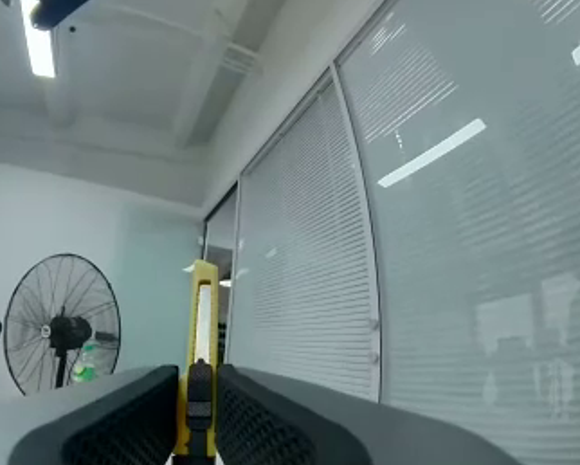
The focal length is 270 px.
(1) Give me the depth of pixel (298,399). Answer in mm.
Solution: Around 80 mm
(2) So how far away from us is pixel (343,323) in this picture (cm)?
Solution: Around 98.2 cm
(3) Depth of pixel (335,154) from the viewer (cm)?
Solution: Around 123.3 cm
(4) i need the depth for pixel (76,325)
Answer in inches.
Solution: Around 40.0 in
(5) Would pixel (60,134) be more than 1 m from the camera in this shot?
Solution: Yes
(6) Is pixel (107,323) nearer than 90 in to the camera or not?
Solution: Yes
